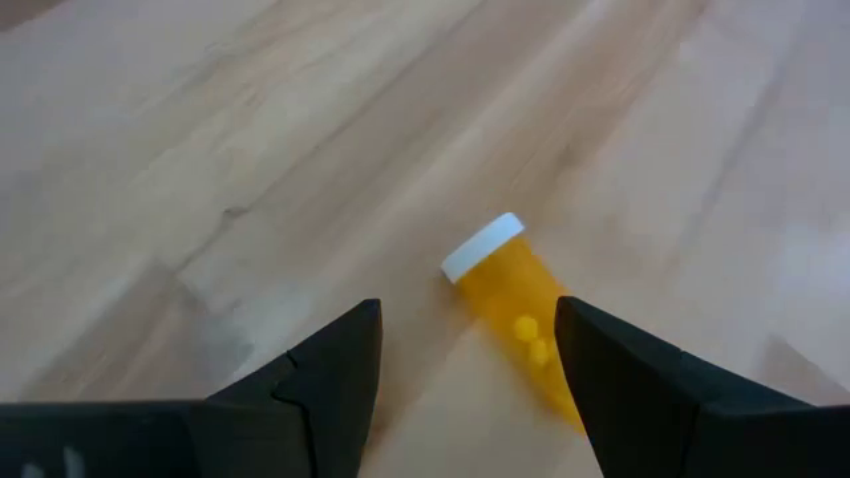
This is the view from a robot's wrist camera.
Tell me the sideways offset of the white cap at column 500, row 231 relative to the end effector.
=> 0.5 inches right
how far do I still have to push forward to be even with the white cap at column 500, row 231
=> Roughly 1.2 inches
